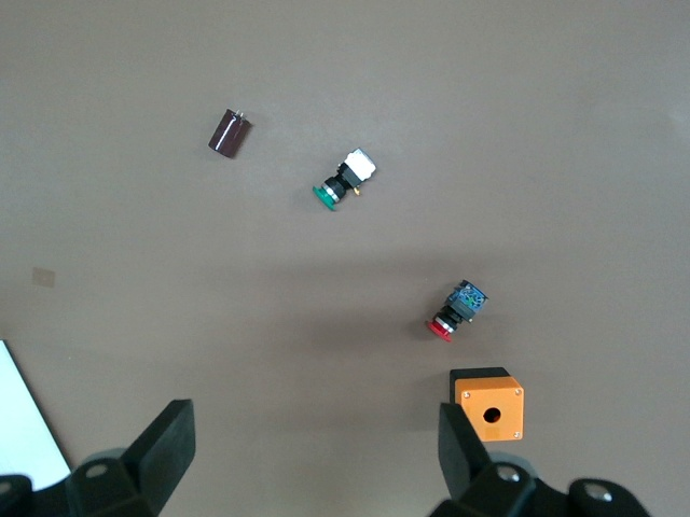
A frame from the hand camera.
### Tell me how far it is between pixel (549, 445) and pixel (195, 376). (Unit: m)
around 0.509m

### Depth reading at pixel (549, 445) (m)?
around 0.590m

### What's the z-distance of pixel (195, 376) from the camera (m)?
around 0.576m

